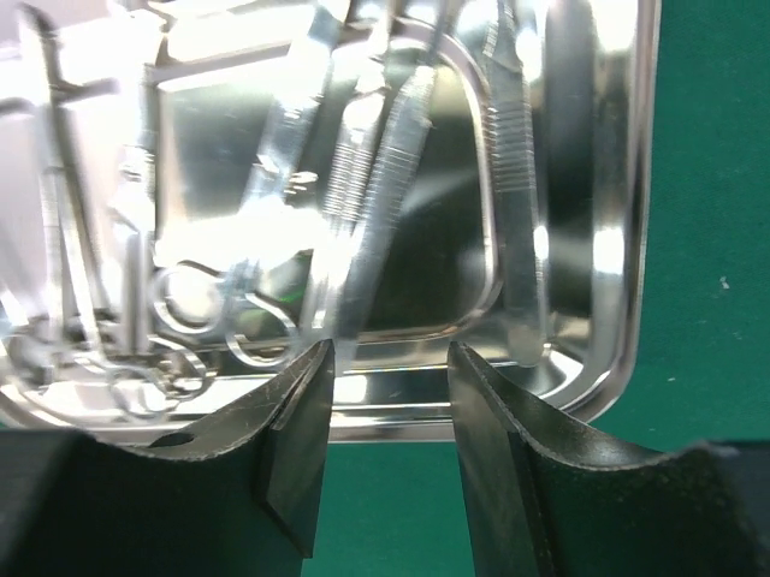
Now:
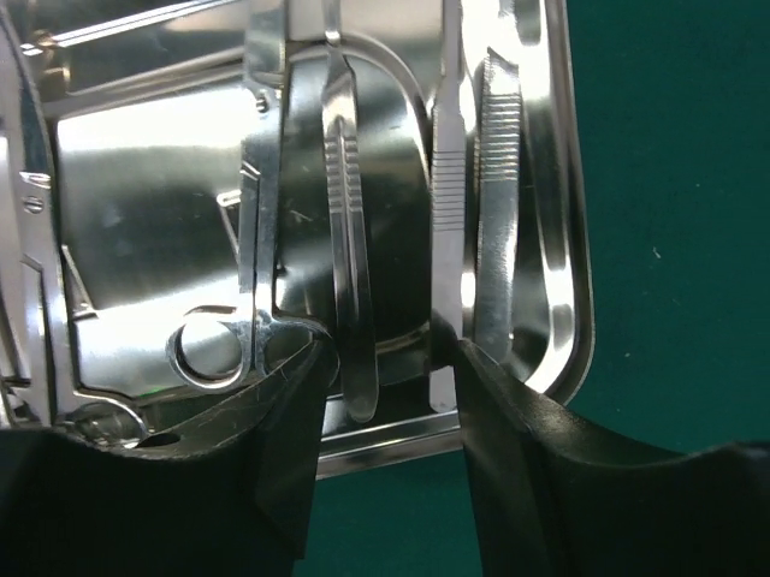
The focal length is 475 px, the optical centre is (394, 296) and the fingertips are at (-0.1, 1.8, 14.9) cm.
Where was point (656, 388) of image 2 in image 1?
[696, 417]
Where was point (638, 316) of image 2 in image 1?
[689, 344]
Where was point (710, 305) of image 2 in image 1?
out of view
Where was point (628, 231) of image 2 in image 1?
[695, 256]
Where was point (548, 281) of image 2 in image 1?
[594, 296]
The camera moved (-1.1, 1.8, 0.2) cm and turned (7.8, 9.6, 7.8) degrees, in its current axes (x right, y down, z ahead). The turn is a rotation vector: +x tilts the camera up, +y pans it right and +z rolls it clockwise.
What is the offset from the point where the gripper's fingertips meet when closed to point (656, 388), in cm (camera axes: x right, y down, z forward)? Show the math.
Match in image 1: (696, 417)
Lens distortion: small
With the camera's turn undone = (696, 417) rotated by (-7.8, -9.6, -7.8) degrees = (620, 439)
Parallax in y = 439 - 388 = 51 px
Pixels from centre = 439 - 296 = 143 px
Depth = (focal length * move down - pixels from centre * move ahead) / parallax = (475 * 1.8 - 143 * 0.2) / 51 = (855 - 28.6) / 51 = 826.4 / 51 = 16.2 cm
Right of the camera = (x - centre x) * depth / focal length = (656 - 394) * 16.2 / 475 = 8.9 cm
Down from the camera = (y - centre y) * depth / focal length = (388 - 296) * 16.2 / 475 = 3.1 cm
From the fingertips = (right, down, depth) - fingertips = (8.9, 3.1, 16.2) - (-0.1, 1.8, 14.9) = (9.0, 1.3, 1.3) cm
Would the fingertips close on that exact spot? no
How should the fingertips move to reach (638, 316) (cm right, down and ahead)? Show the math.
Match in image 1: (689, 344)
Lens distortion: small
With the camera's turn undone = (689, 344) rotated by (-7.8, -9.6, -7.8) degrees = (600, 371)
Parallax in y = 371 - 316 = 55 px
Pixels from centre = 371 - 296 = 75 px
Depth = (focal length * move down - pixels from centre * move ahead) / parallax = (475 * 1.8 - 75 * 0.2) / 55 = (855 - 15) / 55 = 840 / 55 = 15.3 cm
Right of the camera = (x - centre x) * depth / focal length = (638 - 394) * 15.3 / 475 = 7.9 cm
Down from the camera = (y - centre y) * depth / focal length = (316 - 296) * 15.3 / 475 = 0.6 cm
From the fingertips = (right, down, depth) - fingertips = (7.9, 0.6, 15.3) - (-0.1, 1.8, 14.9) = (8.0, -1.2, 0.4) cm
Would the fingertips close on that exact spot? no
